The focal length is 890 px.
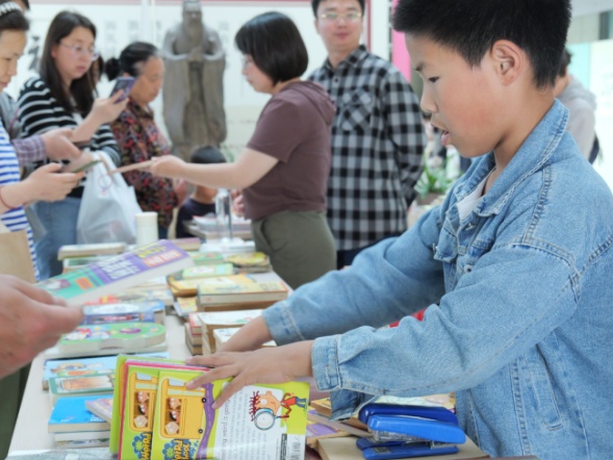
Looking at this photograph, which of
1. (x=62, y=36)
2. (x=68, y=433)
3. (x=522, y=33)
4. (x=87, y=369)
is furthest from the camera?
(x=62, y=36)

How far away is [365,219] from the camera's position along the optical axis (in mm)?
3830

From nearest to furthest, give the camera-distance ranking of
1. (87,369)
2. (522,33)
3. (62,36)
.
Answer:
1. (522,33)
2. (87,369)
3. (62,36)

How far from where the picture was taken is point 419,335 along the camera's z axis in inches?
43.7

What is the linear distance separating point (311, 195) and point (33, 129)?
1.16 meters

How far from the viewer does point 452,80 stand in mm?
1210

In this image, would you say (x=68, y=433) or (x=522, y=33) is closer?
(x=522, y=33)

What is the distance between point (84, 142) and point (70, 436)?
2.09 meters

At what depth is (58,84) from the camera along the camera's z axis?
3.51 meters

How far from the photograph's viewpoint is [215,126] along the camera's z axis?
20.5 feet

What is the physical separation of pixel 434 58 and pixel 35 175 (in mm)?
1605

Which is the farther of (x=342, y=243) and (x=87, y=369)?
(x=342, y=243)

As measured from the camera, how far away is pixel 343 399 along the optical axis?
128 cm

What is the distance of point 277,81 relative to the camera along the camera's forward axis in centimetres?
312

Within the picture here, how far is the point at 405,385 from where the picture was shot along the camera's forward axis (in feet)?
3.66

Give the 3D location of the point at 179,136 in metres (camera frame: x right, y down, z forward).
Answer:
(-0.89, -0.65, 6.22)

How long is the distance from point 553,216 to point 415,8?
0.34 metres

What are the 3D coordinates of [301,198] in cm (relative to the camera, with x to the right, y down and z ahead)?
(-2, -11, 306)

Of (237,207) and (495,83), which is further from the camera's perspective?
(237,207)

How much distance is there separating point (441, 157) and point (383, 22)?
1.29 m

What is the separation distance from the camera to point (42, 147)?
3259mm

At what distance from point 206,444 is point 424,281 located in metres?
0.49

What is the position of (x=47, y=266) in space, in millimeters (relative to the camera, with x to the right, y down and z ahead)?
(-990, 141, 3389)
